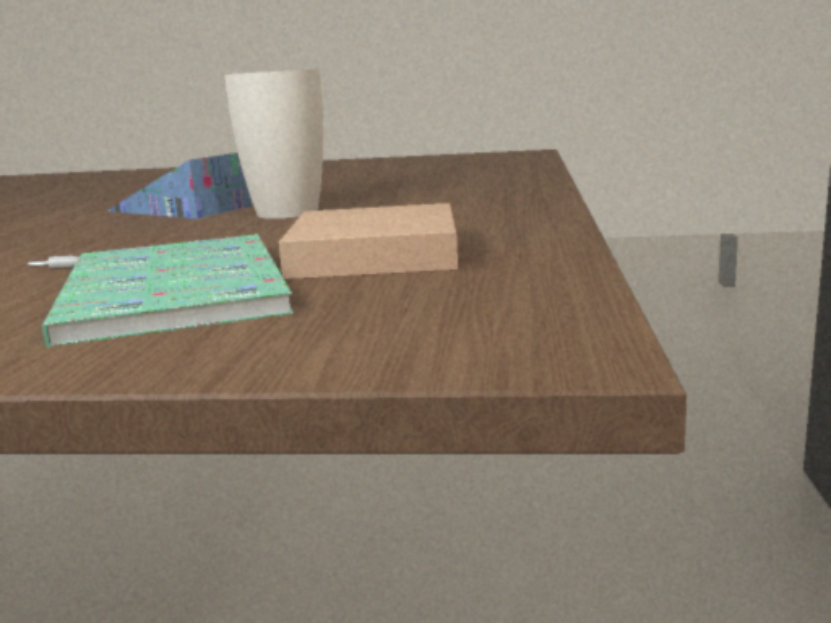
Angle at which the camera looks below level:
17°
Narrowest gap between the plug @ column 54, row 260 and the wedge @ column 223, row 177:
209 mm
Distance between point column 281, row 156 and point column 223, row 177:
108 mm
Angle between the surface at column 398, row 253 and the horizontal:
90°
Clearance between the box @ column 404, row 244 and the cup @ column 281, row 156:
135 mm
